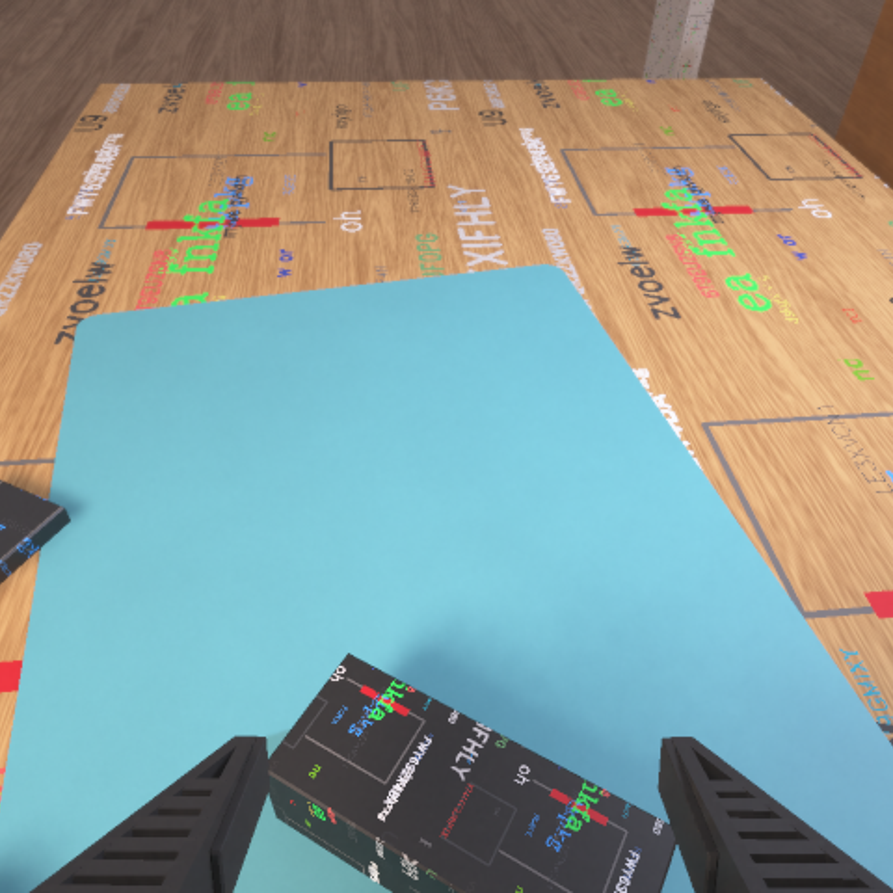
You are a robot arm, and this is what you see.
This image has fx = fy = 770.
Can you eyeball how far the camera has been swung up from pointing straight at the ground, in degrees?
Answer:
47
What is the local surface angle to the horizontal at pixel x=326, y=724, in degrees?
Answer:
0
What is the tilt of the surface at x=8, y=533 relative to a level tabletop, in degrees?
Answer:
0
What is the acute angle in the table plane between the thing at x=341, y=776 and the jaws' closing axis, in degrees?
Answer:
29
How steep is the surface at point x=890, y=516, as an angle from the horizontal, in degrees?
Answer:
0
